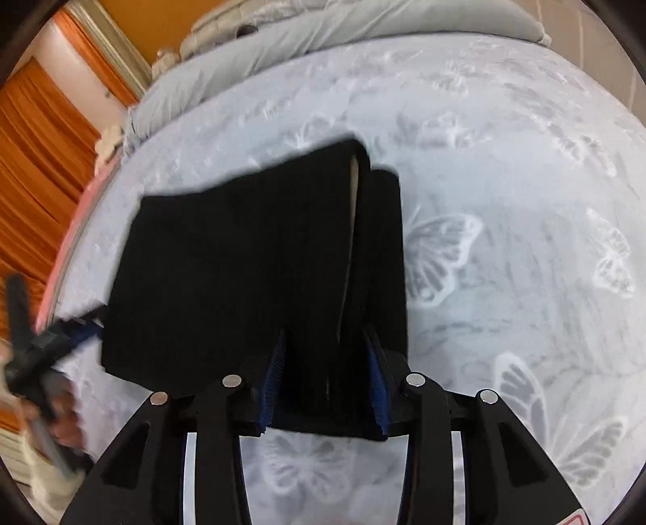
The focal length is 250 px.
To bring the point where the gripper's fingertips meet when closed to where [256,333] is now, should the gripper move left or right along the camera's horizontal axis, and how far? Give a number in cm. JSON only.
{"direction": "left", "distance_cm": 4.6}

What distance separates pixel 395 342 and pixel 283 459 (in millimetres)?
105

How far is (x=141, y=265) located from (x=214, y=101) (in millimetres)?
641

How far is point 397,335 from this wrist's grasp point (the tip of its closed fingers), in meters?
0.038

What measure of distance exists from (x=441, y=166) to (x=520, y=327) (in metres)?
0.143

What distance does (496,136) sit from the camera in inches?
7.04

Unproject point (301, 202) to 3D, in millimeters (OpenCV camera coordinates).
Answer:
(-17, -51, 179)

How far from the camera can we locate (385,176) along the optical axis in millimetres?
175

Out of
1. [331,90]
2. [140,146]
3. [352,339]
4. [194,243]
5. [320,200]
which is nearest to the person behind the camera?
[352,339]

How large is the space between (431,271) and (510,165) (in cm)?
13.2

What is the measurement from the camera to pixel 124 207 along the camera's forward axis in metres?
0.461

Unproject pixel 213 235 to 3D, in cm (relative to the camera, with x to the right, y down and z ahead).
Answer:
(-10.1, -3.3, 21.1)

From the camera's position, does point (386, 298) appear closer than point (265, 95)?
Yes

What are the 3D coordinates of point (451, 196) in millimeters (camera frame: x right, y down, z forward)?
(97, -57, 169)

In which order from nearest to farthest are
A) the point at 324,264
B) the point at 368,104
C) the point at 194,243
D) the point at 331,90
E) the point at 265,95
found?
the point at 324,264
the point at 194,243
the point at 368,104
the point at 331,90
the point at 265,95

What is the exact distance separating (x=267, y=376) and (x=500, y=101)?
367mm

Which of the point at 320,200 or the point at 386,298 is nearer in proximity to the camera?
the point at 386,298

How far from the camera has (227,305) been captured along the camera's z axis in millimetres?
176

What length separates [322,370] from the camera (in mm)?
122

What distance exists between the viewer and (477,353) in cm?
11.9

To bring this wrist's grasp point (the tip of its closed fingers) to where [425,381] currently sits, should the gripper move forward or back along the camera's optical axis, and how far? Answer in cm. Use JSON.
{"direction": "back", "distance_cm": 5.6}

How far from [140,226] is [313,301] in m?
0.302

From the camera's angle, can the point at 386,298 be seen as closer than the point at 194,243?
Yes

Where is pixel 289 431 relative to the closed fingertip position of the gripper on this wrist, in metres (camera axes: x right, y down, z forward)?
(-0.023, 0.064, 0.005)

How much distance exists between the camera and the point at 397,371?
8.1 cm

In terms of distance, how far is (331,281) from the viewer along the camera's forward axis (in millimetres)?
141

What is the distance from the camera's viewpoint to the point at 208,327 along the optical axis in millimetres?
175
